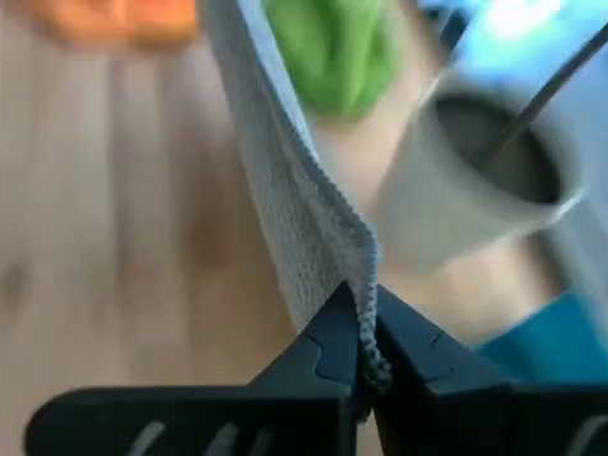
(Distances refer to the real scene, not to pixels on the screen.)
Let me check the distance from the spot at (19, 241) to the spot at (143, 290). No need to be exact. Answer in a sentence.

distance from the spot at (19, 241) to the spot at (143, 290) is roughly 0.10 m

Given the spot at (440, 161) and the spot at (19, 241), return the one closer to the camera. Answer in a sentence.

For the spot at (440, 161) versus the spot at (19, 241), closer to the camera is the spot at (440, 161).

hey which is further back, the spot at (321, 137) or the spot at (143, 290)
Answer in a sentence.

Between the spot at (321, 137) and the spot at (143, 290), the one lying at greater depth is the spot at (321, 137).

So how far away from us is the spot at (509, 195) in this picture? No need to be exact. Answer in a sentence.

The camera is separated from the spot at (509, 195) by 0.29 m.

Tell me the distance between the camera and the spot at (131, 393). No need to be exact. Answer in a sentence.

Judging by eye, the spot at (131, 393) is 0.04 m from the camera.

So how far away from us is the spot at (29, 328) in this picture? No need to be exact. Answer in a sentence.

Seen from the camera, the spot at (29, 328) lies at a depth of 0.28 m.

